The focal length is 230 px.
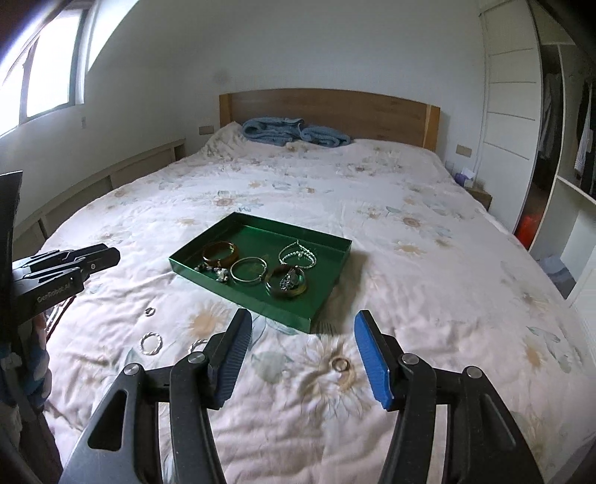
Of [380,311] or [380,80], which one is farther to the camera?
[380,80]

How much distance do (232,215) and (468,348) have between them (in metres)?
0.56

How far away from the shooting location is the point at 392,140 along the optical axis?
1554 millimetres

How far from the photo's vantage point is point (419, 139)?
59.58 inches

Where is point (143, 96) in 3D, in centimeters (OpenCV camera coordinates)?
(-128.2, -126.2, 117.3)

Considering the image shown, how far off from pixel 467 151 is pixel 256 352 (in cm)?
223.3

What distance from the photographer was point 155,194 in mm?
774

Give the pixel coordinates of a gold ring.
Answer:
[341, 364]

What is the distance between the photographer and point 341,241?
463mm

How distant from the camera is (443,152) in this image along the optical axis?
1.59 metres

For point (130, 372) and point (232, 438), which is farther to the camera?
point (232, 438)

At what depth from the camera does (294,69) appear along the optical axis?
4.641 ft

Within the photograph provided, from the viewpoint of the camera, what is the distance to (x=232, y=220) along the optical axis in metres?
0.54

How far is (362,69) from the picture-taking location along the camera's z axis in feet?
4.37

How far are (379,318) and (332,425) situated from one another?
17.9cm

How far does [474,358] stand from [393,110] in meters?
1.79

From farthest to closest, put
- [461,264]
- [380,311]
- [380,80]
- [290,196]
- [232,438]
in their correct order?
[380,80] → [290,196] → [461,264] → [380,311] → [232,438]

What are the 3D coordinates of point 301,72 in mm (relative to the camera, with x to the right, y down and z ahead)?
(-12, -1455, 1426)
